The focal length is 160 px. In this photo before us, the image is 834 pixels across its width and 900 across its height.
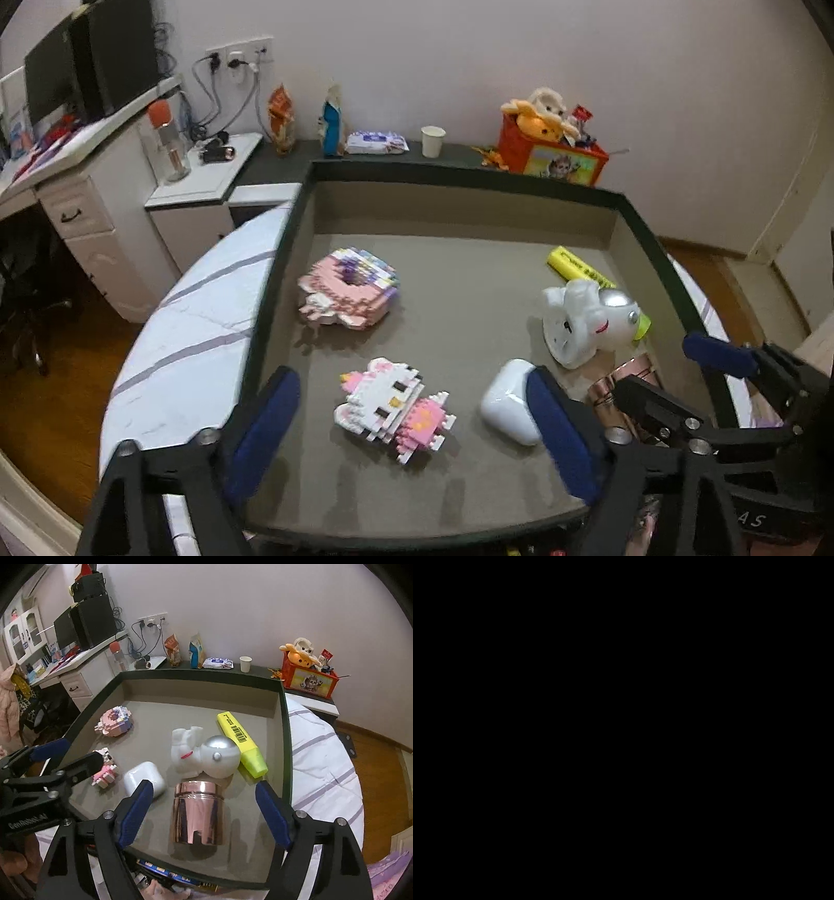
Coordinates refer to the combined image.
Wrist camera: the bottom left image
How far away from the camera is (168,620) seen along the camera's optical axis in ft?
2.722

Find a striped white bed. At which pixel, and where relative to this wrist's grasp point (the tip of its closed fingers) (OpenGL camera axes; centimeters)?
(323, 750), offset (17.0, 2.4, -5.1)

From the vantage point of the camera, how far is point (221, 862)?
119mm

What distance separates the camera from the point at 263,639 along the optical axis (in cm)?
80.5

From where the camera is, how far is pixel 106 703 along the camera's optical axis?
235 millimetres

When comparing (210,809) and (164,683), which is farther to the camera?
(164,683)

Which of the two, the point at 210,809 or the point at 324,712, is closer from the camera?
the point at 210,809

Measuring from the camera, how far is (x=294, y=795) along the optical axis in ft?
0.499

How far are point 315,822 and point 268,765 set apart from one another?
0.383 ft

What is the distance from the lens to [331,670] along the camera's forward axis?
64.7 cm

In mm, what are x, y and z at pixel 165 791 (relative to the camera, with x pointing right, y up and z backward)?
(-42, -55, -170)

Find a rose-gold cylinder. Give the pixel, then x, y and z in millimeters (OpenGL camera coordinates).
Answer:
(197, 812), at (-4, -53, -111)

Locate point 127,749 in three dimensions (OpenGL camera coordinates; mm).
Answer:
(-108, -12, -209)

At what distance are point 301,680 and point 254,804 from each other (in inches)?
33.41

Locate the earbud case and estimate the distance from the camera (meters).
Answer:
[146, 770], 0.164 meters

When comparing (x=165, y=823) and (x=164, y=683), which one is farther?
(x=164, y=683)

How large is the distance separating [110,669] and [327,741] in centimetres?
121.3

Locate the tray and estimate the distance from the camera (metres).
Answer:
[284, 719], 0.160 metres

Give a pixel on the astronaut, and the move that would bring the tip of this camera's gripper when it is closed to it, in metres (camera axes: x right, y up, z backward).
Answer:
[204, 754], offset (0.000, 0.025, -0.017)

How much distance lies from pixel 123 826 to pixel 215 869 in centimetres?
10.8

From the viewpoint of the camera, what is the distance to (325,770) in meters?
0.162

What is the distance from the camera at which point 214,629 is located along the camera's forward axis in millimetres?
837
